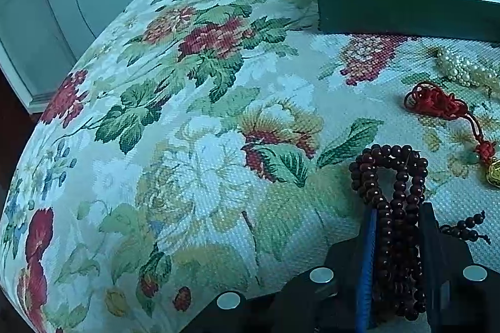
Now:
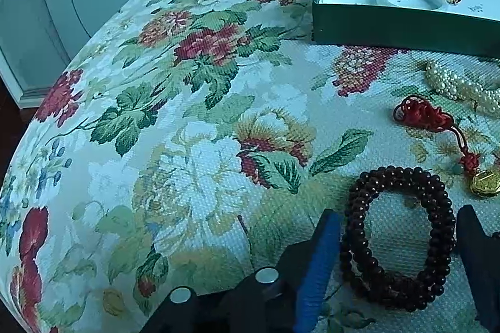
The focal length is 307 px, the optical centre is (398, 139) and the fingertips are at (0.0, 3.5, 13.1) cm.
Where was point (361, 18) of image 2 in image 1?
[369, 5]
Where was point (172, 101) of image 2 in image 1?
[176, 96]
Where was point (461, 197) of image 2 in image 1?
[476, 188]
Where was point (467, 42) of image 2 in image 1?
[479, 28]
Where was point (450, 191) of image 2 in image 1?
[465, 181]
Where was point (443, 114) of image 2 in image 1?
[456, 101]
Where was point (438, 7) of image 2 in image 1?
out of view
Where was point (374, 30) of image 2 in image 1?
[382, 17]
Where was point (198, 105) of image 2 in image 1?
[202, 99]
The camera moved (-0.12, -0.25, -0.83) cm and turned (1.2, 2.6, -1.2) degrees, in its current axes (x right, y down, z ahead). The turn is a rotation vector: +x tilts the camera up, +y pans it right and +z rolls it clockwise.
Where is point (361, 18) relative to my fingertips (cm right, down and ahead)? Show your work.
Same point in image 1: (369, 5)
Lens distortion: small
Without the rotation = (369, 5) rotated by (-1.2, -2.6, 1.2) degrees = (358, 11)
Disparity in y = 11 - 18 = -7 px, too small to triangulate
Depth by eye ~ 20.7 cm
Right of the camera ~ -2.6 cm
Down from the camera ~ -8.7 cm
Offset = (right, down, depth) - fingertips = (-2.6, -8.7, 20.7) - (0.0, 3.5, 13.1) = (-2.6, -12.2, 7.6) cm
If I closed now, would that point be between the fingertips? no
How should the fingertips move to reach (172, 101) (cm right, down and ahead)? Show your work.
Same point in image 1: (176, 96)
Lens distortion: too large to triangulate
Depth by eye ~ 17.3 cm
Right of the camera ~ -16.0 cm
Down from the camera ~ -2.7 cm
Offset = (right, down, depth) - fingertips = (-16.0, -2.7, 17.3) - (0.0, 3.5, 13.1) = (-16.0, -6.2, 4.2) cm
If I closed now, would that point be between the fingertips? no
